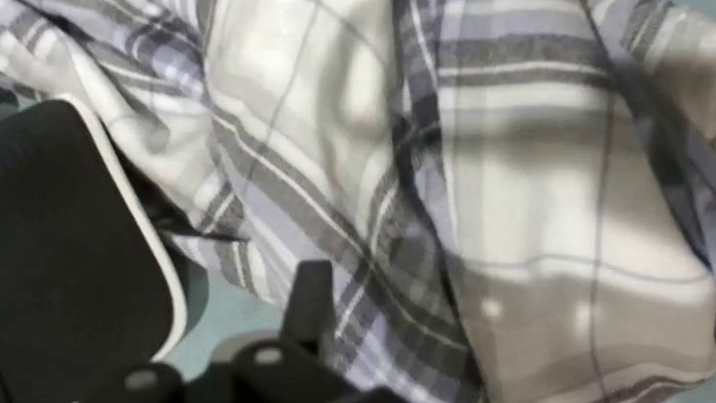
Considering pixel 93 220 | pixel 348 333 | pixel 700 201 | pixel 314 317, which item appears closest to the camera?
pixel 314 317

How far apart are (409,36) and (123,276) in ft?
0.471

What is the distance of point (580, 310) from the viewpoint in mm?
200

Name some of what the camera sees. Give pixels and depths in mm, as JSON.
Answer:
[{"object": "plaid shirt", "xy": [322, 118], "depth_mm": 215}]

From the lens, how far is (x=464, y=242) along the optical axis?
0.197m

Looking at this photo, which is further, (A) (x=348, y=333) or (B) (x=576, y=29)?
(A) (x=348, y=333)

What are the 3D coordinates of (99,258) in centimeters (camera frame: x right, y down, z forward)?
(-9.5, 2.1, 27.1)

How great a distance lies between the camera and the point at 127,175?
27.6cm

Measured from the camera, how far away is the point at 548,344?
0.202m

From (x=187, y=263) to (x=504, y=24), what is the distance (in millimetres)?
172

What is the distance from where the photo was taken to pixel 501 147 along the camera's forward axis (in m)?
0.192

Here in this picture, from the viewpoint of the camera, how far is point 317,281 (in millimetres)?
144

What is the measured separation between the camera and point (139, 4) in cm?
29.0

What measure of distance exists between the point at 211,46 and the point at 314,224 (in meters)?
0.073

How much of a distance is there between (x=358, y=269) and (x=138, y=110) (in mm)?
122

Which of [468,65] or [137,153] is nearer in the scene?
[468,65]

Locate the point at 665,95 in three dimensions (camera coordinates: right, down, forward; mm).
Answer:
(83, -28, 190)

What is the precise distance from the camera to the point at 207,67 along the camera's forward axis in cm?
25.2
